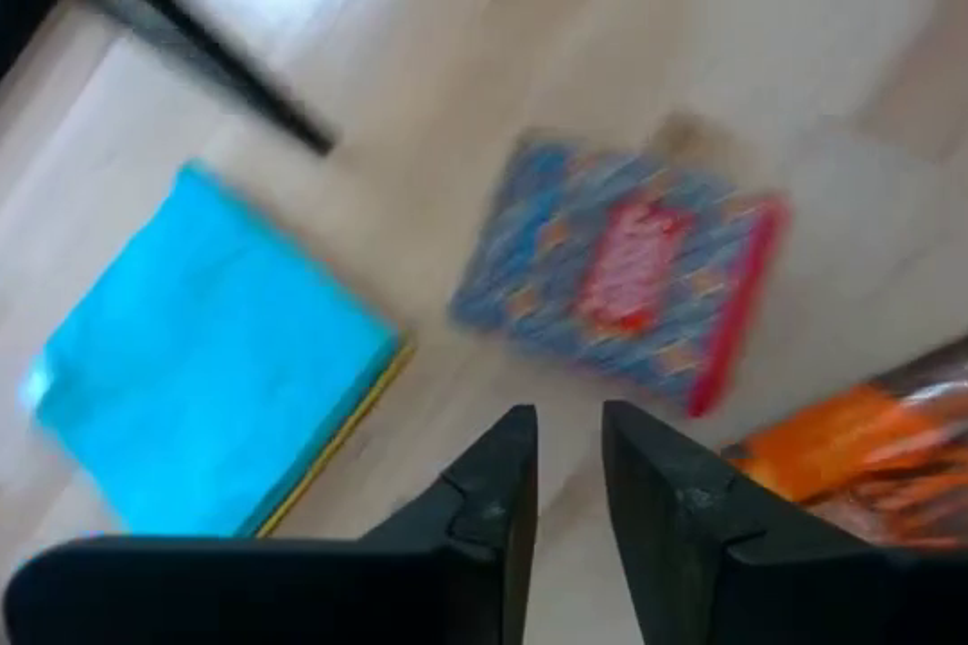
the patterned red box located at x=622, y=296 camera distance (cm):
16
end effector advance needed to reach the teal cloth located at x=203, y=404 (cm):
10
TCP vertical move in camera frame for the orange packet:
down
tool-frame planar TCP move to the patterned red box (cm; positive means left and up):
[-2, 1]
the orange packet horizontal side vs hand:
right
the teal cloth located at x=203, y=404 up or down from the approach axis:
down
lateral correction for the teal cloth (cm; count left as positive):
13
